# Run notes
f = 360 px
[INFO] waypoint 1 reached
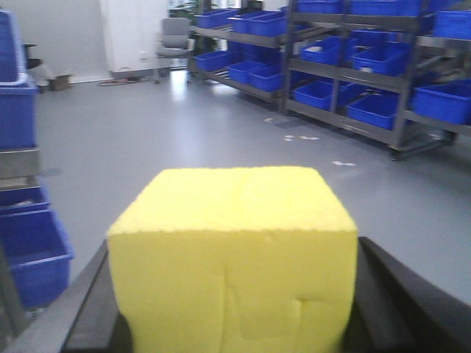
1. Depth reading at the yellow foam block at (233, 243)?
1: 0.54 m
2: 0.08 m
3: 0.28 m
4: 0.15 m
2
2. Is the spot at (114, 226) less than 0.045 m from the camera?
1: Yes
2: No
2
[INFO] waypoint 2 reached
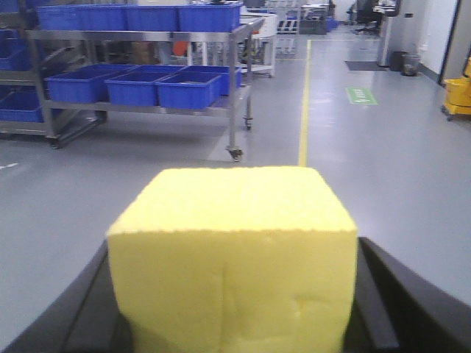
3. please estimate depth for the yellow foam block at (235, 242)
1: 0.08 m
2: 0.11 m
1
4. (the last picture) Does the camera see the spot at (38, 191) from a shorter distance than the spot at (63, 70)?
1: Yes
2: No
1
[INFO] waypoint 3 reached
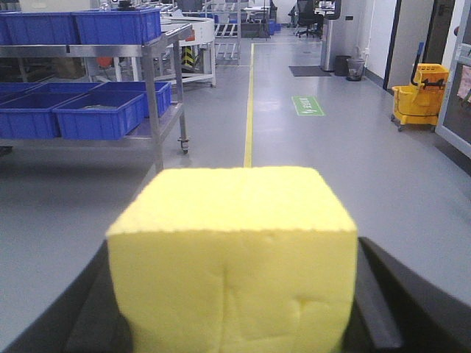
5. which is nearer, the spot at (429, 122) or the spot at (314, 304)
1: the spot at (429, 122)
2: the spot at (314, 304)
2
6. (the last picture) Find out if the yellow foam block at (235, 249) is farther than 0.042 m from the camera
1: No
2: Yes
2
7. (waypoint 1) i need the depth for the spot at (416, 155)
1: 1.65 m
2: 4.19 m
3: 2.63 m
3
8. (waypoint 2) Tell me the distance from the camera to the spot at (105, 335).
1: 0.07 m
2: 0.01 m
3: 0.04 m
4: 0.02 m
1
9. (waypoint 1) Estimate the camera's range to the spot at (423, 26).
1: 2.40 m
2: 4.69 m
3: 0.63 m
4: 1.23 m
1
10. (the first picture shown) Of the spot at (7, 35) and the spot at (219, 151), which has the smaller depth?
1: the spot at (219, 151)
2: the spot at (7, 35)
2
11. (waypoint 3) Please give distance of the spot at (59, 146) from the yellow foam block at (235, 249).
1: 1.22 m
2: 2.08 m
2
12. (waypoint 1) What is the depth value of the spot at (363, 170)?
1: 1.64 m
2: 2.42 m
2
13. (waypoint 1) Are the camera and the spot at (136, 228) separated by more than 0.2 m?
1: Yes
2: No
2
